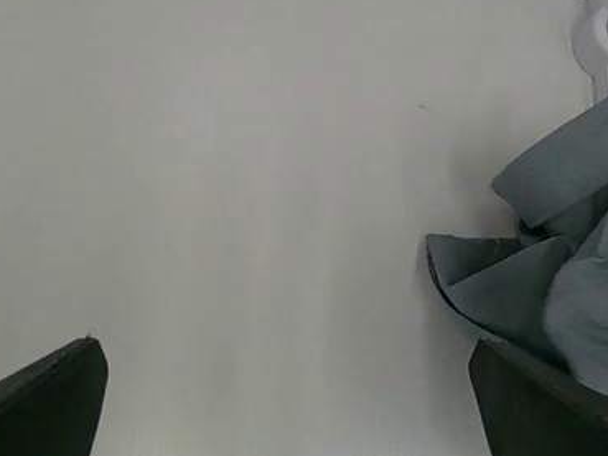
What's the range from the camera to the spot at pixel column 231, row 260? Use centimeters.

44.1 centimeters

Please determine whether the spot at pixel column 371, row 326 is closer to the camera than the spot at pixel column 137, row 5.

yes

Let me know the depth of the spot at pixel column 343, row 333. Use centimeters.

43.1 centimeters

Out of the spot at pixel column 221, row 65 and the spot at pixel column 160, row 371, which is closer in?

the spot at pixel column 160, row 371

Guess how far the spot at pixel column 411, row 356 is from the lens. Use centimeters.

42.9 centimeters

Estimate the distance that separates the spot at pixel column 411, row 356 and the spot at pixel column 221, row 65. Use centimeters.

25.6 centimeters

